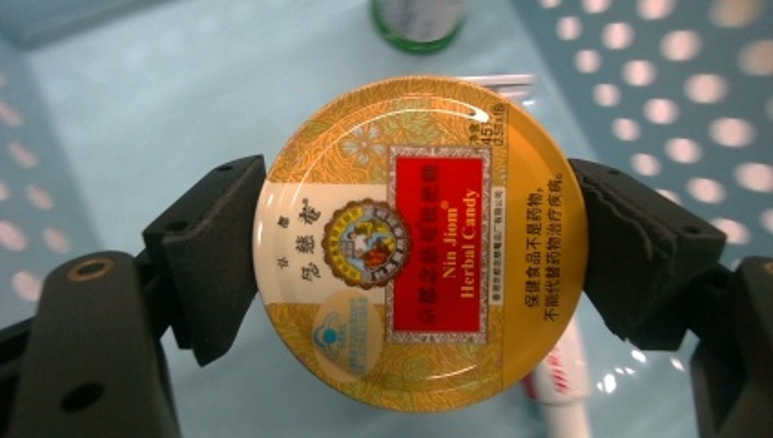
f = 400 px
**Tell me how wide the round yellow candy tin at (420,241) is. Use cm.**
~6.3 cm

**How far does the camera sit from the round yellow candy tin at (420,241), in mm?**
~74 mm

